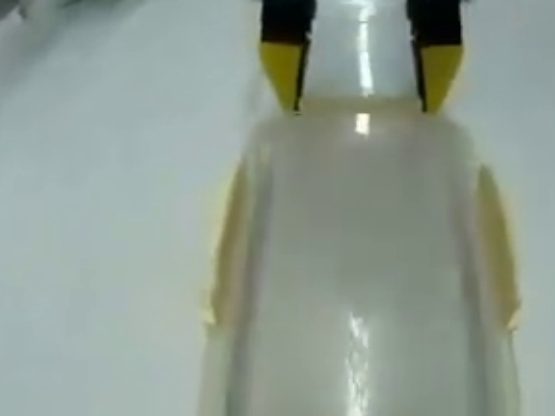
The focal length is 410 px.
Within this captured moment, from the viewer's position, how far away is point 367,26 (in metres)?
0.32

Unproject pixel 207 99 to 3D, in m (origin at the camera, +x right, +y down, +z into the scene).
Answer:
(-0.052, -0.079, 0.283)

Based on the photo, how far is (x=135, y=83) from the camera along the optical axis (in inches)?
12.77

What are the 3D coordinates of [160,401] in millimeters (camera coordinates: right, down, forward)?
(-54, 79, 156)

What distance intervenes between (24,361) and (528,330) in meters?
0.26

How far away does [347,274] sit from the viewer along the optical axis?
0.514 ft

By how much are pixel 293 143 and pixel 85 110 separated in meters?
0.21

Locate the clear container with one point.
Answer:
(359, 318)

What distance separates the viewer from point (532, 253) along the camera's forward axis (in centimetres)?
16.6

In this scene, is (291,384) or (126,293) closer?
(291,384)

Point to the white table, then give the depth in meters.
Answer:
[41,415], 0.163 meters

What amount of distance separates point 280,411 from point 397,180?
0.11m

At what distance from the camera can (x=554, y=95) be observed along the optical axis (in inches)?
9.51

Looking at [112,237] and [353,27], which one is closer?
[112,237]

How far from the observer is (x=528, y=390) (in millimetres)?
128

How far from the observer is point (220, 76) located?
0.30 m

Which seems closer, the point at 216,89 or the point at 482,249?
the point at 482,249

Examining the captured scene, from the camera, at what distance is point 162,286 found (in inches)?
7.56

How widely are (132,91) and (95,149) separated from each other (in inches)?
2.64
